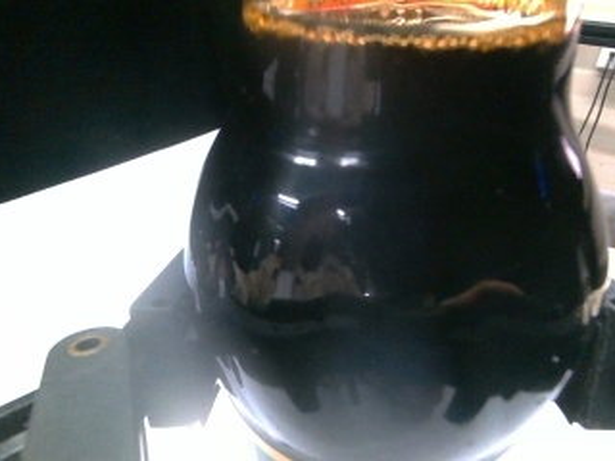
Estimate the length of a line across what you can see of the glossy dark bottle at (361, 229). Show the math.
True size ≈ 6.3 cm
Endpoints: (191, 229), (602, 229)
Size in pixels = 602 − 191 = 411 px
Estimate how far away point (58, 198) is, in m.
0.407
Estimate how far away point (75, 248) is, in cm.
34.1
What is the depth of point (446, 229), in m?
0.052
